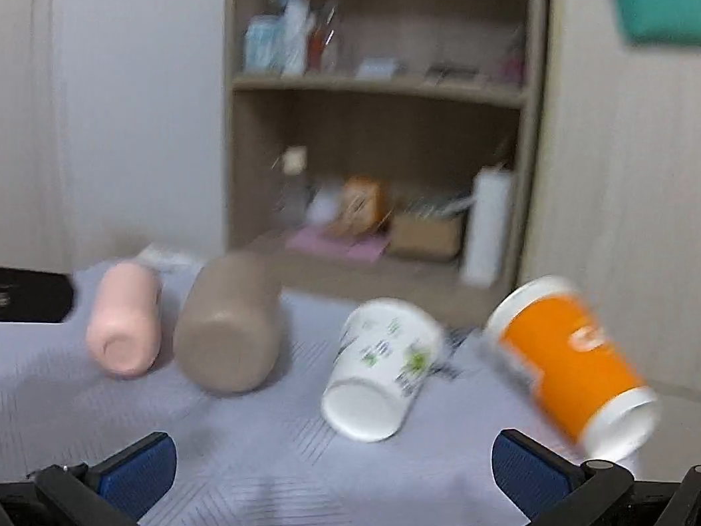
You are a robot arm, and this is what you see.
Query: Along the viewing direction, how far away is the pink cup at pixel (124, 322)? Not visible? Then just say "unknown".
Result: 34.4 cm.
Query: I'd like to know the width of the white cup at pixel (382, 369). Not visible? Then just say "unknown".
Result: 6.0 cm.
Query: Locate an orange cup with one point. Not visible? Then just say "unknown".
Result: (572, 365)
